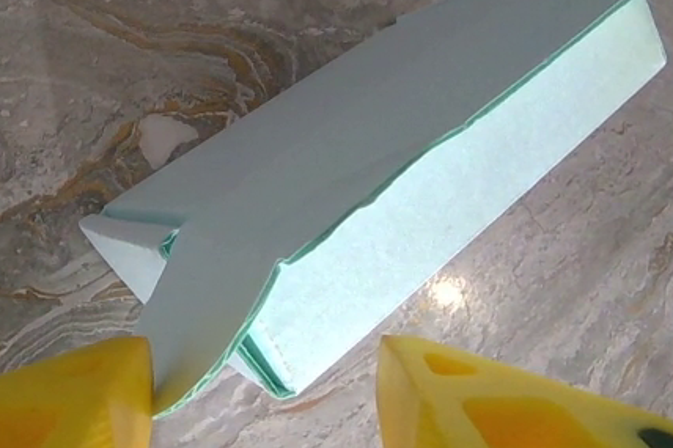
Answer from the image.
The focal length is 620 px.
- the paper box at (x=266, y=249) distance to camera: 3 inches
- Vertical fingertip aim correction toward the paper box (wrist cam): up
